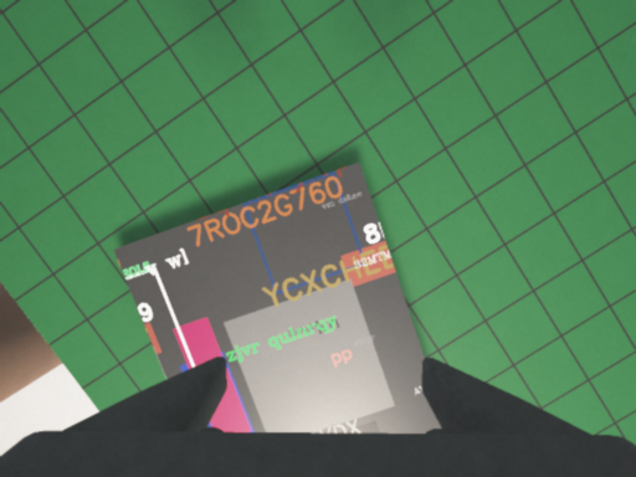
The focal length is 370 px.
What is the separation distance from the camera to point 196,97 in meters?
0.213

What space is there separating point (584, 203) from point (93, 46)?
296 mm

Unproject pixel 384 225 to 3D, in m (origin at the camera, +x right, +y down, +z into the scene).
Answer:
(0.039, -0.008, 0.220)

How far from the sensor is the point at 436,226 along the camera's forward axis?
0.722 feet

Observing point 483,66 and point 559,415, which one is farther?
point 559,415

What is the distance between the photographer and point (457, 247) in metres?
0.221

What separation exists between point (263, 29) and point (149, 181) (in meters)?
0.109

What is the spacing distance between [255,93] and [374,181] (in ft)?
0.278

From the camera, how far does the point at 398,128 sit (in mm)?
215

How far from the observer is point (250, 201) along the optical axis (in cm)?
21.0

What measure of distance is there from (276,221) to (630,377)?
236 mm

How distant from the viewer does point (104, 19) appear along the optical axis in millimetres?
209

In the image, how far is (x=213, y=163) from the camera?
217mm

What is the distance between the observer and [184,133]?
0.215m

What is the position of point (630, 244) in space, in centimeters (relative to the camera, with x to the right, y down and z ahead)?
(18.5, 0.3, 22.1)

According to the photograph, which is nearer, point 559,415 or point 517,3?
point 517,3

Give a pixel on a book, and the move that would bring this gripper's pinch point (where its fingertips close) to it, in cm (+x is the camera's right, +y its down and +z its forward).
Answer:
(287, 311), offset (-1.9, 0.0, 10.2)
